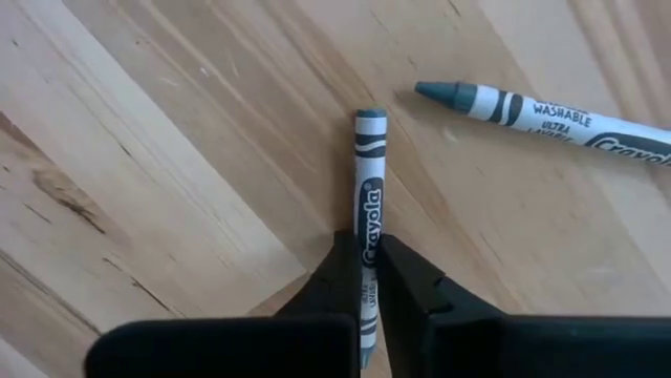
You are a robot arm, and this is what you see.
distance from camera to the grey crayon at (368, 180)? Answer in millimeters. 96 millimeters
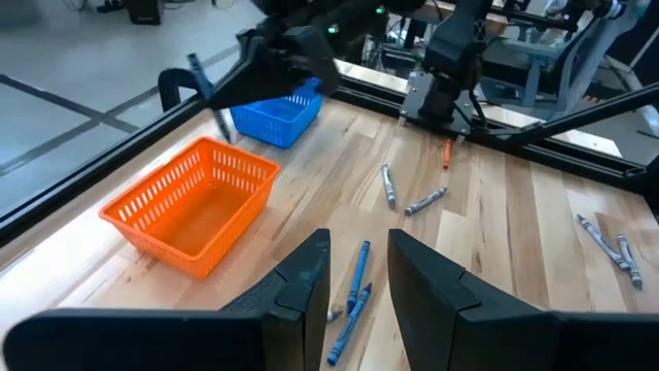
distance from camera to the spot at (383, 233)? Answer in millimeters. 410 millimeters
